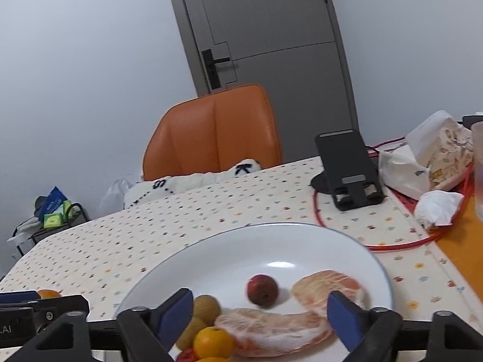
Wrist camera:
Between the white plate near (217, 266) and the red fruit near (262, 288), what's the distance? Use a full sentence. -> The white plate near (217, 266) and the red fruit near (262, 288) sit about 6.5 cm from each other.
From this photo, how wide is the red fruit near (262, 288)? Use a full sentence. -> Side to side, the width of the red fruit near (262, 288) is about 2.5 cm.
Which is nearest the camera out of the red fruit near (262, 288) and the white plate? Use a full sentence. -> In this photo, of the red fruit near (262, 288) and the white plate, the one closer to the camera is the red fruit.
